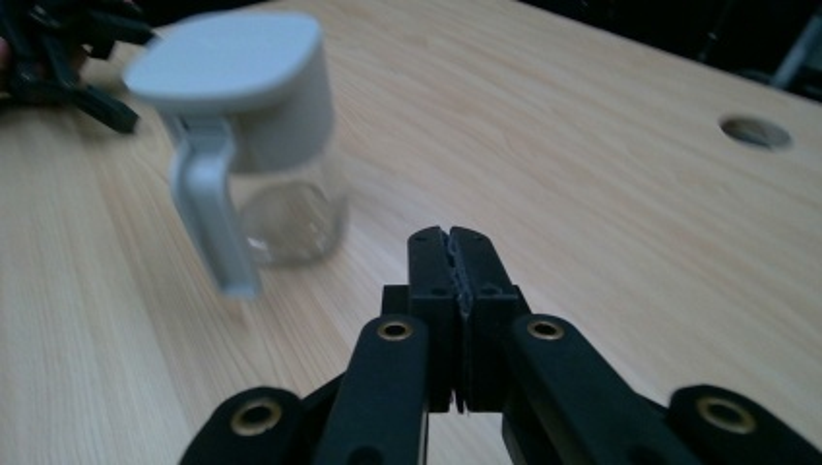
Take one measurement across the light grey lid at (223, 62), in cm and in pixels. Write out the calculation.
Physical size ~ 7.1 cm
Edge pixels: (132, 62), (305, 62)
Apparent size = 305 - 132 = 173 px
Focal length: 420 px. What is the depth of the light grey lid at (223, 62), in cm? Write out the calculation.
Distance from the camera = focal length * physical size / apparent size = 420 * 7.1 / 173 = 17.2 cm
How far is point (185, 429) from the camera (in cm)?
18.0
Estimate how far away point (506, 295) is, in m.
0.080
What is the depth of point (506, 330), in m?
0.073
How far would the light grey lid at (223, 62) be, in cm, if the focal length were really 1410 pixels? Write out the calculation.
Distance from the camera = focal length * physical size / apparent size = 1410 * 7.1 / 173 = 57.9 cm
